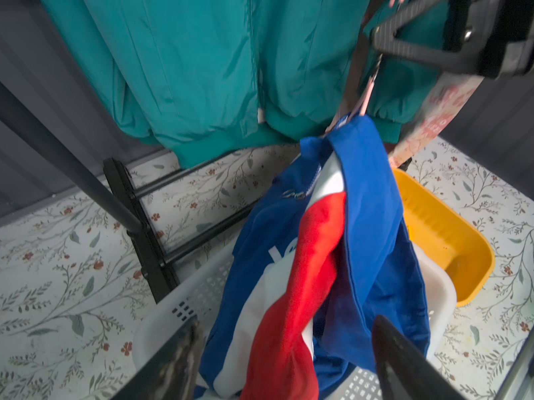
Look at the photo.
[INFO] L/R of the white perforated plastic basket @ (197, 296) w.r.t. gripper: left
[INFO] the white perforated plastic basket @ (197, 296) depth estimate: 11.5 in
